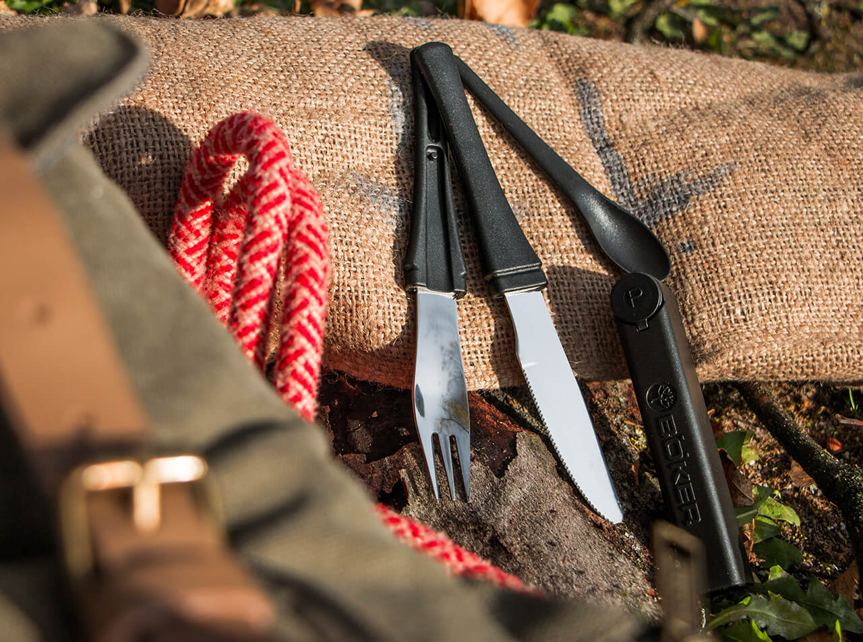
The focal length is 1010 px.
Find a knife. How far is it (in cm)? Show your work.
Position in the image: (518, 287)
Opposite edges: (428, 46), (615, 521)
Size in pixels = sqrt((615 - 428)**2 + (521 - 46)**2) = 510 px
Actual size ~ 20.4 cm
Distance = focal length * actual size / size in pixels = 1010 * 20.4 / 510 = 40.4 cm
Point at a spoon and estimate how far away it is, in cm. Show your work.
Position in the image: (580, 191)
Opposite edges: (456, 58), (665, 277)
Size in pixels = sqrt((665 - 456)**2 + (277 - 58)**2) = 303 px
Actual size ~ 12.8 cm
Distance = focal length * actual size / size in pixels = 1010 * 12.8 / 303 = 42.7 cm
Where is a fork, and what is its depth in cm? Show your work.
Position in the image: (436, 296)
Opposite edges: (415, 65), (453, 500)
Size in pixels = sqrt((453 - 415)**2 + (500 - 65)**2) = 437 px
Actual size ~ 17.1 cm
Distance = focal length * actual size / size in pixels = 1010 * 17.1 / 437 = 39.5 cm
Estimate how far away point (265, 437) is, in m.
0.257
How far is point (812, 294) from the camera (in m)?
0.418
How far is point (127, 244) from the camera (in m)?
0.273
